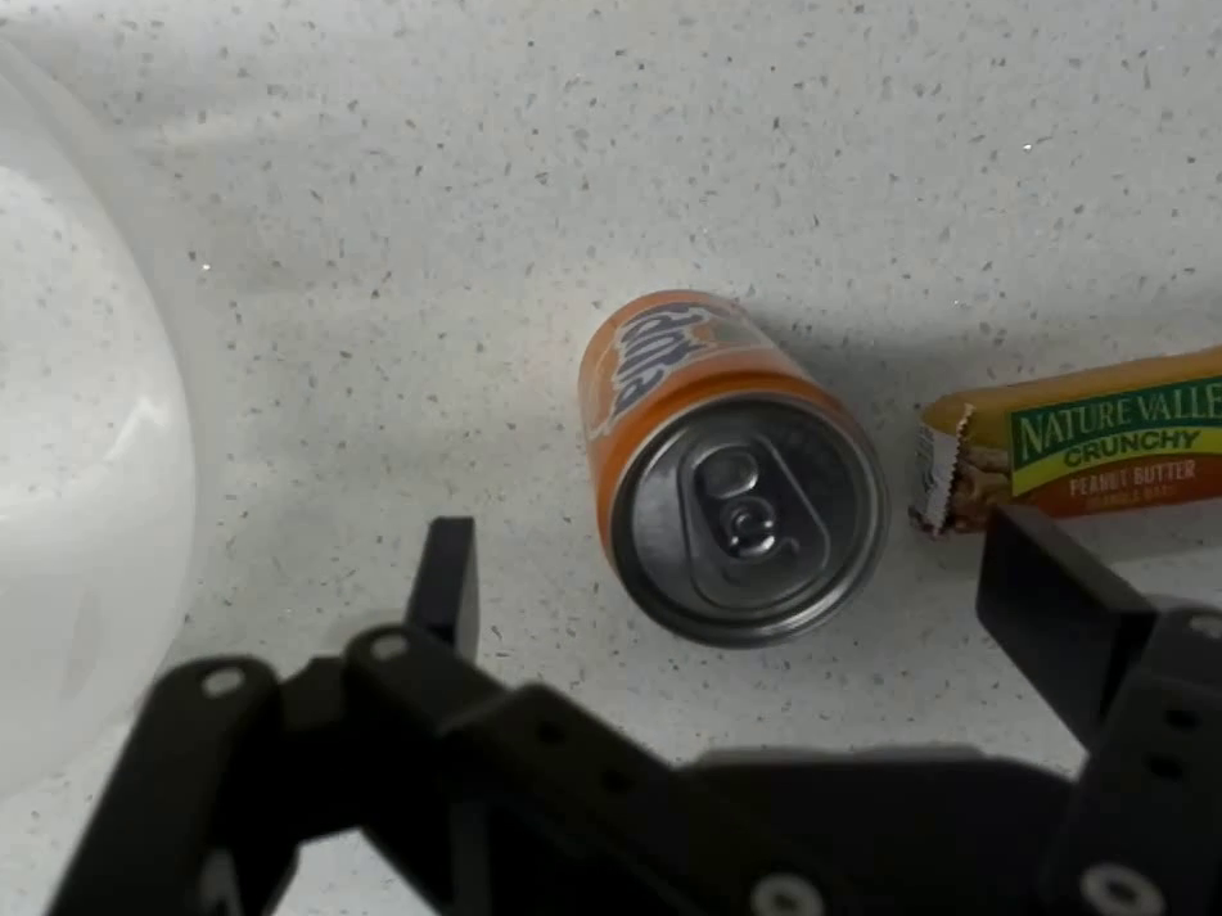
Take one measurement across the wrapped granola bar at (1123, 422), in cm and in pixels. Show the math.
Actual size ≈ 4.3 cm
Edges: (1114, 363), (1138, 509)
Size in the image = √((1138 - 1114)² + (509 - 363)²) = 148 px
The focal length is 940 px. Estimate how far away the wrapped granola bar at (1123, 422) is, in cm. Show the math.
Depth = focal length · actual size / size in the image = 940 · 4.3 / 148 = 27.3 cm
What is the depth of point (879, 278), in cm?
27.1
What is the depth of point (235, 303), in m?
0.269
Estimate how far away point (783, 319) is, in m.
0.274
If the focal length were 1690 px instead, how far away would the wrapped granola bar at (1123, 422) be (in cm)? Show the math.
Depth = focal length · actual size / size in the image = 1690 · 4.3 / 148 = 49.1 cm
